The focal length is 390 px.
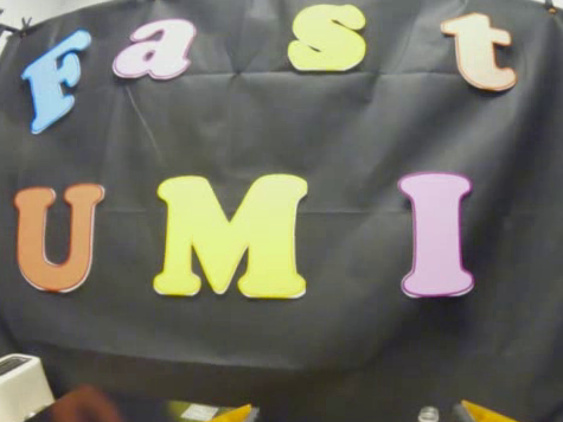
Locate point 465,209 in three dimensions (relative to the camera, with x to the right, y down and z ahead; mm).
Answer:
(383, -12, 737)

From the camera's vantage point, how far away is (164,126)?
863mm

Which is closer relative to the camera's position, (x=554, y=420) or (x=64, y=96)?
(x=554, y=420)

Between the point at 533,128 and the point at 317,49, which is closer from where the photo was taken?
the point at 533,128

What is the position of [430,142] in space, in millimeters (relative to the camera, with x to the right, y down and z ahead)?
(324, -180, 791)

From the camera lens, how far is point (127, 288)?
803 millimetres

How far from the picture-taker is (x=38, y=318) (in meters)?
0.801

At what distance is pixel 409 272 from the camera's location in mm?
738

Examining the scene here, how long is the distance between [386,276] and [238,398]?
449 mm

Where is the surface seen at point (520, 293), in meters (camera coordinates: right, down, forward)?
(0.523, 0.195, 0.699)

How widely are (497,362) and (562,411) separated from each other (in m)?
0.273

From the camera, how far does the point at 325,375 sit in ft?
2.396

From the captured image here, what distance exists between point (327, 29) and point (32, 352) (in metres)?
1.208

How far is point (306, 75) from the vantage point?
33.46 inches

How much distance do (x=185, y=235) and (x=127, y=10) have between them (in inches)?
32.00

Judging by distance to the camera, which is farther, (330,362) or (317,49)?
(317,49)

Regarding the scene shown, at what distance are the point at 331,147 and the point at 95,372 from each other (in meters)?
0.816

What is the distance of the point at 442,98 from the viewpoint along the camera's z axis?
31.14 inches

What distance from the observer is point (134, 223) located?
32.67 inches

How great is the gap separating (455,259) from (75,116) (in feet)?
3.326

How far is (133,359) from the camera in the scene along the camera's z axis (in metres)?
0.758
